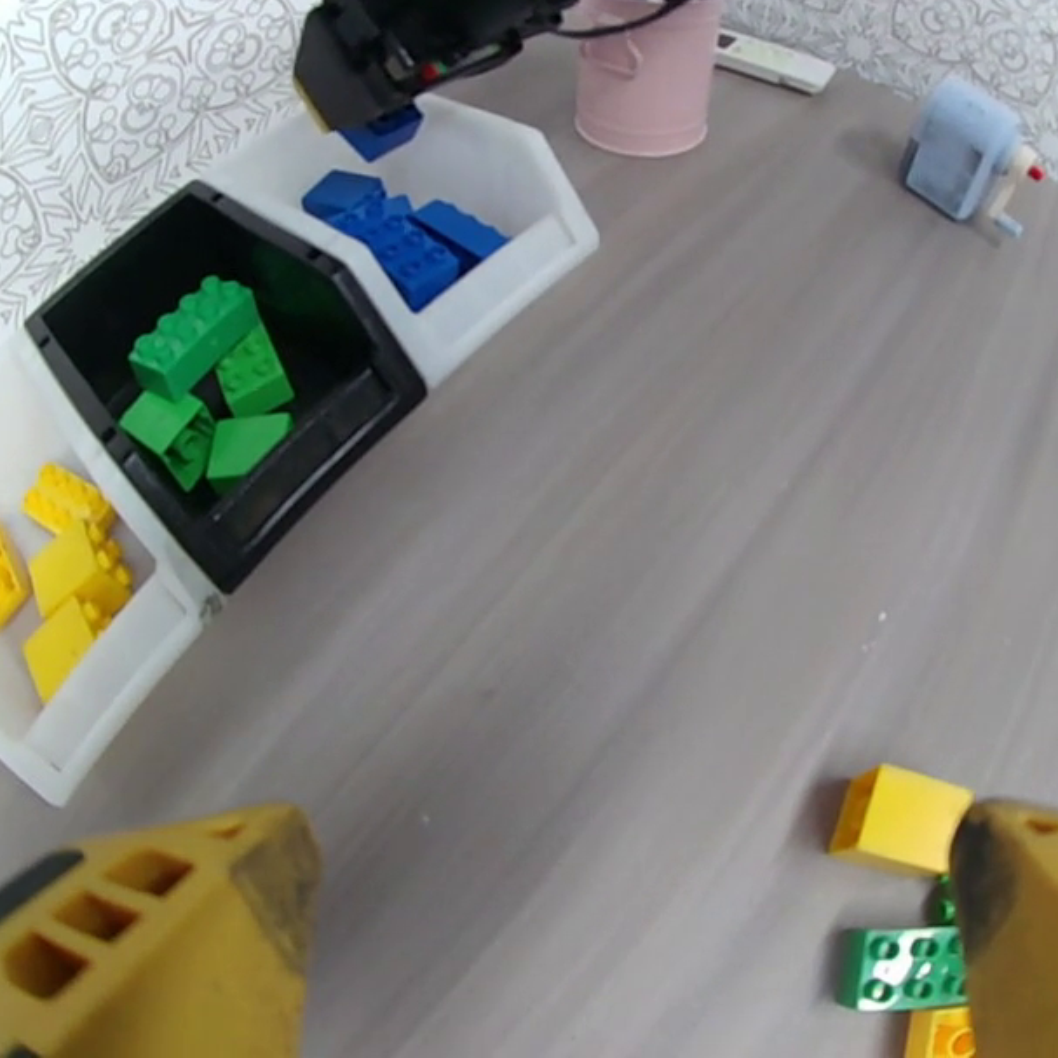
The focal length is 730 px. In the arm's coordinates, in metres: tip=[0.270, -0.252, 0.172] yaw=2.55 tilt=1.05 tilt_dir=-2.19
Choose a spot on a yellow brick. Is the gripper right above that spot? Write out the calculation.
Yellow brick: at (898, 823)
Going straight down, the gripper lands at: (602, 895)
Offset right in the image ≈ 0.099 m
Offset up in the image ≈ 0.017 m
Image right, in the arm's axes = (cos(yaw), sin(yaw)) = (cos(2.55), sin(2.55)) = (-0.830, 0.558)
Image up, in the arm's axes = (-sin(yaw), cos(yaw)) = (-0.558, -0.830)
Move = offset right * image right + offset up * image up = 0.099 * (-0.830, 0.558) + 0.017 * (-0.558, -0.830) = (-0.092, 0.041) m
New position = tip + move = (0.270, -0.252) + (-0.092, 0.041) = (0.178, -0.211) m
Length of the move = sqrt((-0.092)^2 + 0.041^2) = 0.101 m
Lined up (within 0.02 m)? 0.101 >= 0.02, so no
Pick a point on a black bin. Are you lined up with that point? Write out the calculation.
Black bin: at (356, 379)
Going straight down, the gripper lands at: (602, 895)
Offset right in the image ≈ -0.102 m
Offset up in the image ≈ 0.184 m
Image right, in the arm's axes = (cos(yaw), sin(yaw)) = (cos(2.55), sin(2.55)) = (-0.830, 0.558)
Image up, in the arm's axes = (-sin(yaw), cos(yaw)) = (-0.558, -0.830)
Move = offset right * image right + offset up * image up = -0.102 * (-0.830, 0.558) + 0.184 * (-0.558, -0.830) = (-0.018, -0.210) m
New position = tip + move = (0.270, -0.252) + (-0.018, -0.210) = (0.252, -0.462) m
Length of the move = sqrt((-0.018)^2 + (-0.210)^2) = 0.211 m
Lined up (within 0.02 m)? 0.211 >= 0.02, so no
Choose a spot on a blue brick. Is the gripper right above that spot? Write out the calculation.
Blue brick: at (389, 133)
Going straight down, the gripper lands at: (602, 895)
Offset right in the image ≈ -0.102 m
Offset up in the image ≈ 0.283 m
Image right, in the arm's axes = (cos(yaw), sin(yaw)) = (cos(2.55), sin(2.55)) = (-0.830, 0.558)
Image up, in the arm's axes = (-sin(yaw), cos(yaw)) = (-0.558, -0.830)
Move = offset right * image right + offset up * image up = -0.102 * (-0.830, 0.558) + 0.283 * (-0.558, -0.830) = (-0.073, -0.292) m
New position = tip + move = (0.270, -0.252) + (-0.073, -0.292) = (0.197, -0.544) m
Length of the move = sqrt((-0.073)^2 + (-0.292)^2) = 0.301 m
Lined up (within 0.02 m)? 0.301 >= 0.02, so no
